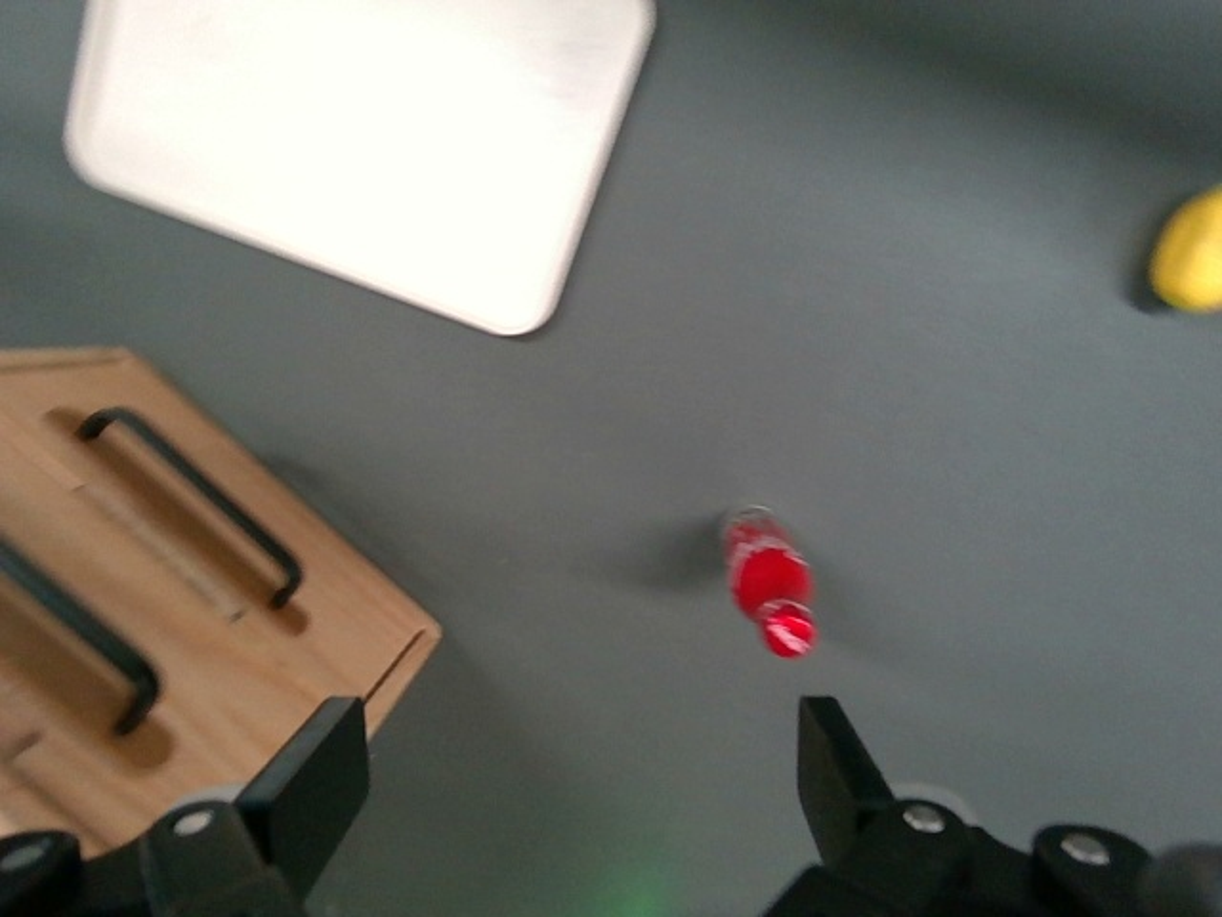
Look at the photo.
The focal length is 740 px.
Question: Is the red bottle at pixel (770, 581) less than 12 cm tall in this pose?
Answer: No.

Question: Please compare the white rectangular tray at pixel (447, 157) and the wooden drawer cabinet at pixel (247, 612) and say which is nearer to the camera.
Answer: The wooden drawer cabinet.

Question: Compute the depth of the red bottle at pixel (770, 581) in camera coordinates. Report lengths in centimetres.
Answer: Roughly 46.6 cm.

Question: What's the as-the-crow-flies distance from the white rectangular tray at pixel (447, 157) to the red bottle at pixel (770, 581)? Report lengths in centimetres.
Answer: Roughly 38.7 cm.

